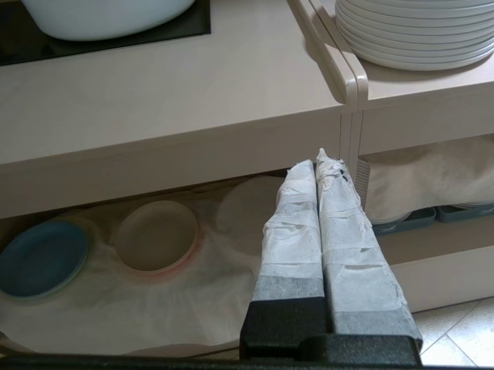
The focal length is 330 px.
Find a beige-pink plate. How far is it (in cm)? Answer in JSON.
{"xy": [155, 236], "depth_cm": 80.1}
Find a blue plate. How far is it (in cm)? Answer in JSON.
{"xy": [40, 260], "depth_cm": 77.8}
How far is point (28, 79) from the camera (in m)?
0.52
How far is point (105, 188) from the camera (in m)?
0.45
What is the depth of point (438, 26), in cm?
39.2
